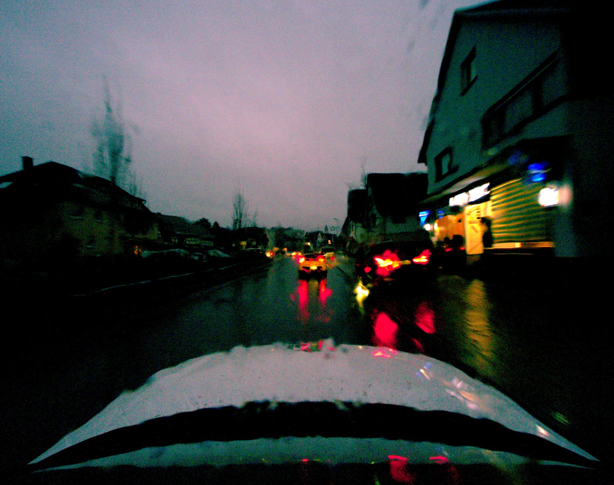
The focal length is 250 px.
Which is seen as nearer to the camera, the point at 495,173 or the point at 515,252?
the point at 515,252

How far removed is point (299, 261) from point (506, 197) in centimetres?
1022

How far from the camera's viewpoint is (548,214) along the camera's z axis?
6847 mm

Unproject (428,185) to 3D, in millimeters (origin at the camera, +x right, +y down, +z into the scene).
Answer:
(6603, -3052, 14058)

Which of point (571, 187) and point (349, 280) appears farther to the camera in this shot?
point (349, 280)

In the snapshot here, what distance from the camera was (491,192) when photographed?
9154mm

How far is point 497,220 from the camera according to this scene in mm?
8901

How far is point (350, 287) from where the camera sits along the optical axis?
10.2m

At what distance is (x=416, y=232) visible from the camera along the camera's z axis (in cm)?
2622

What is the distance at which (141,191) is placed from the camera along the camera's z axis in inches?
599

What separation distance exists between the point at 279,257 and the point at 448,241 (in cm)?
4321

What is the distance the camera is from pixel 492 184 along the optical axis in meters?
8.85

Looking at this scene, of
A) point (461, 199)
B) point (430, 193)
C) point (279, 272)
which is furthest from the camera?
point (279, 272)

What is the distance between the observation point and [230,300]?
25.8 feet

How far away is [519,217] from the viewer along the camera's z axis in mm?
7895

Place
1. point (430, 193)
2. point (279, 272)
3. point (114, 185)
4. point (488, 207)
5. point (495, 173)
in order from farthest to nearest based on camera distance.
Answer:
point (279, 272), point (430, 193), point (488, 207), point (495, 173), point (114, 185)

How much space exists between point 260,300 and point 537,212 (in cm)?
822

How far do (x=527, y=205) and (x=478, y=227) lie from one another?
321 centimetres

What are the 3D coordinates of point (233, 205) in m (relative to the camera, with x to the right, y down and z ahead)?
(-6.32, -3.09, 21.37)

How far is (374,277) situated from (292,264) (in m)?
7.58

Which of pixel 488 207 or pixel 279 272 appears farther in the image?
pixel 279 272

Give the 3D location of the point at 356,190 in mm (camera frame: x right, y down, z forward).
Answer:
(2687, -2819, 14085)

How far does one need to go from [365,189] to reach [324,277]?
5617 mm
